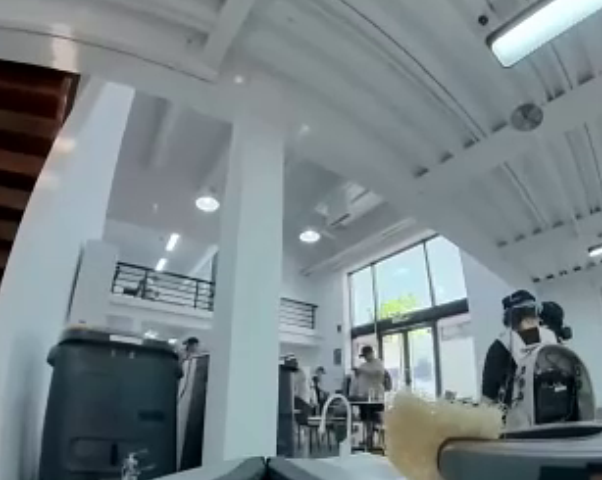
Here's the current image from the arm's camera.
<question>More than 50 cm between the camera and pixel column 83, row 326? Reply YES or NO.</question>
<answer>YES</answer>
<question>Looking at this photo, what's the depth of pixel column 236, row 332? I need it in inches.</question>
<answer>42.2 in</answer>
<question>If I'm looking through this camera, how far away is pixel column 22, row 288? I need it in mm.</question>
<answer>848 mm</answer>
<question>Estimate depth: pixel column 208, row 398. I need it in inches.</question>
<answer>41.9 in</answer>
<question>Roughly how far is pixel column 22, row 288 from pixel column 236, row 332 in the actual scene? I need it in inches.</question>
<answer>34.6 in</answer>
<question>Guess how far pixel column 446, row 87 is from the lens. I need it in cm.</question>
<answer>198.7 cm</answer>
